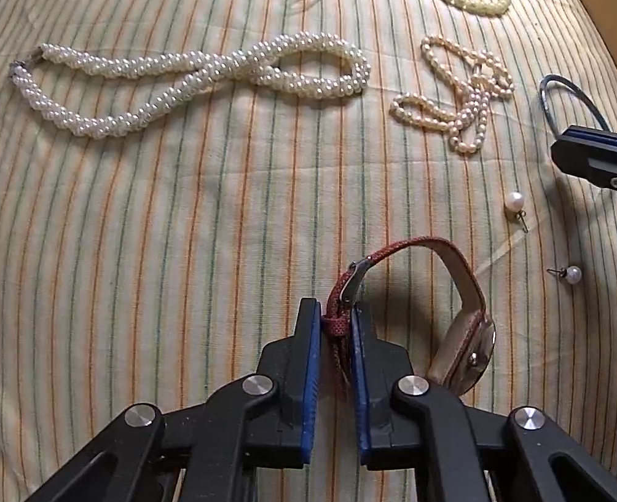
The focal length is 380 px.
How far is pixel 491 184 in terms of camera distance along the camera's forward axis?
15.1 cm

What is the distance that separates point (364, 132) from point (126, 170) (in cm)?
9.8

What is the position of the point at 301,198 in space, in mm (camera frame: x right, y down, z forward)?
(-3, -20, 142)

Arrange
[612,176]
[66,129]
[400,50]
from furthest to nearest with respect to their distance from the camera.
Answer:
[400,50], [66,129], [612,176]

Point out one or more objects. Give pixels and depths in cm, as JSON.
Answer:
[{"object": "striped cloth", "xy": [84, 227], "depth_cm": 12.9}]

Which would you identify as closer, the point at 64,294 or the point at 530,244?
the point at 64,294

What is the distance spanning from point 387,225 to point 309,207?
31 mm

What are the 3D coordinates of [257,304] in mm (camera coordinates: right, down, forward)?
(-18, 19, 133)

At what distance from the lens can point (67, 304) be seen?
0.123m

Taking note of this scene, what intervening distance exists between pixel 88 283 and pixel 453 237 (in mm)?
144

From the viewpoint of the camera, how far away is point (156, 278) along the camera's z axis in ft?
0.427

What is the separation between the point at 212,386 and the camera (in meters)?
0.126

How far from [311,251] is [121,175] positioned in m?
0.081

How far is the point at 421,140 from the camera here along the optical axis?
152 millimetres

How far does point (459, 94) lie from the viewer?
0.159 metres

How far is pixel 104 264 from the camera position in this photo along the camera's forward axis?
128 millimetres

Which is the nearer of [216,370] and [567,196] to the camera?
[216,370]

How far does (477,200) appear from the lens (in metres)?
0.149
